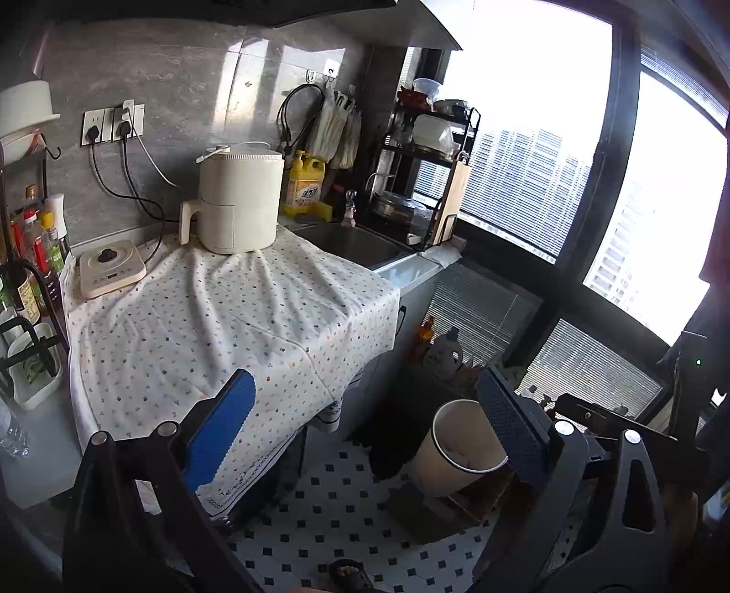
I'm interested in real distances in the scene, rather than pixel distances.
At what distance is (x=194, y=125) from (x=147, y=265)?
407mm

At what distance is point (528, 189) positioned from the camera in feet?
2.959

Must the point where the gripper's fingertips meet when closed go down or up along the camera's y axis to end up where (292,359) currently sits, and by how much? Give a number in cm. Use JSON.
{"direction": "down", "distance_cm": 7.3}

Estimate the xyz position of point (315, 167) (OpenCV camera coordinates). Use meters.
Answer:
(-0.186, -0.472, 0.974)

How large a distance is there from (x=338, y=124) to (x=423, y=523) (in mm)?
1584

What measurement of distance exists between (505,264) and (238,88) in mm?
1134

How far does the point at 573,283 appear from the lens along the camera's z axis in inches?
33.21

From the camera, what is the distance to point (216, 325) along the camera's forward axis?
0.435m

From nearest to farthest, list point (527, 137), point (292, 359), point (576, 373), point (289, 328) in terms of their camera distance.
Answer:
point (292, 359) < point (289, 328) < point (527, 137) < point (576, 373)

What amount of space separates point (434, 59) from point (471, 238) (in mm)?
835

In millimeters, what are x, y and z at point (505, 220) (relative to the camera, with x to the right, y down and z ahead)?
(563, -287, 991)

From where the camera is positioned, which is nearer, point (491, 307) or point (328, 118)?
point (328, 118)

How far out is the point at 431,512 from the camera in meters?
0.768

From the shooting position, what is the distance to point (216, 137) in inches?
25.59

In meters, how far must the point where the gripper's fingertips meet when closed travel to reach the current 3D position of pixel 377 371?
0.878

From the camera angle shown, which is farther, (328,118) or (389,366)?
(389,366)

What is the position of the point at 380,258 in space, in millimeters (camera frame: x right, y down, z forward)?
(57, -122, 1003)

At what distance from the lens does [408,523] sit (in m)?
0.898

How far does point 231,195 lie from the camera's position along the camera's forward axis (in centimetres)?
56.4

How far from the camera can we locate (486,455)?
2.218ft

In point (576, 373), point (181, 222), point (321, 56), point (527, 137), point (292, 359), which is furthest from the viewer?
point (576, 373)

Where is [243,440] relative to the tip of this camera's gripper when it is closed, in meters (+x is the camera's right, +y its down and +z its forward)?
(-0.197, 0.207, 0.251)

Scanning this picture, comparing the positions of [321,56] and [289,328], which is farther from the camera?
[321,56]

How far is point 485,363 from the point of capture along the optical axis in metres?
1.183

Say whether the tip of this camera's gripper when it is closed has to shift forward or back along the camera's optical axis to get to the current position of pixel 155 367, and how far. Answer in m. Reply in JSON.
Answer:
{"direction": "forward", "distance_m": 0.193}

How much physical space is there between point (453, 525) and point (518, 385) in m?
0.636

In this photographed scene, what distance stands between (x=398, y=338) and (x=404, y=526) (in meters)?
0.848
